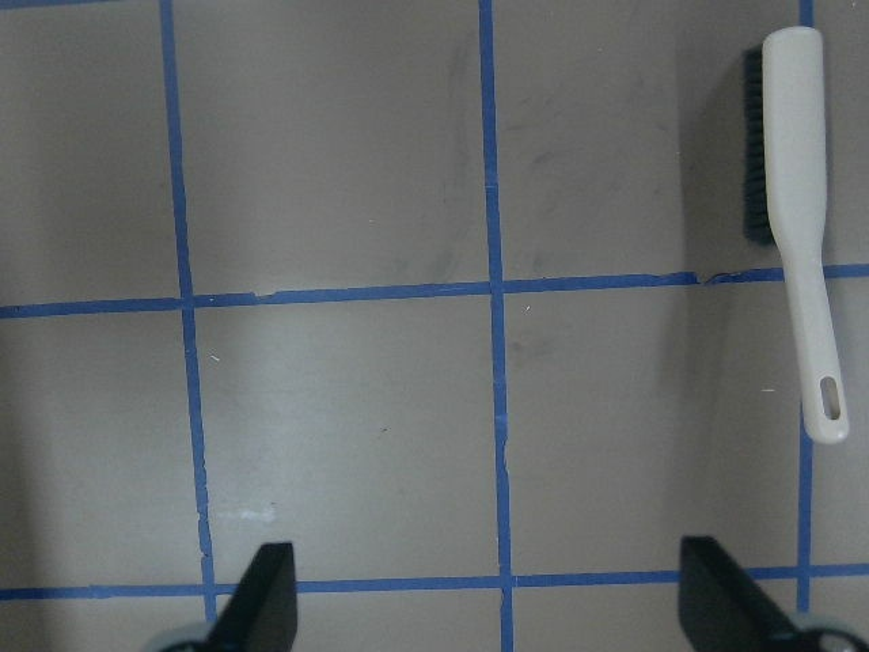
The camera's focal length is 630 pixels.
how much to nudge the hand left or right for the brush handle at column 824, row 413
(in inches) Right 9.3 in.
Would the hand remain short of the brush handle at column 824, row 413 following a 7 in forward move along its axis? Yes.
